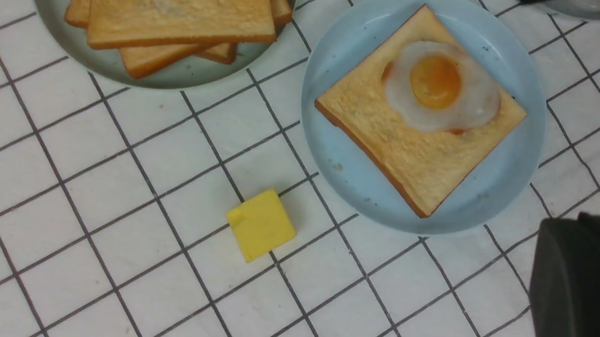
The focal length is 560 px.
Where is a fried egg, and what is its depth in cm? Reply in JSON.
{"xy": [438, 87], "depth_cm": 41.8}
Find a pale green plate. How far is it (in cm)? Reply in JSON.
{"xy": [54, 0], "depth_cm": 40.6}
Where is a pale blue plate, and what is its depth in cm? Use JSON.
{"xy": [354, 43], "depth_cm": 43.9}
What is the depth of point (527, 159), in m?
0.43
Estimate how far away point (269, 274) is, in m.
0.39
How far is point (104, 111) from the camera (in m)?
0.40
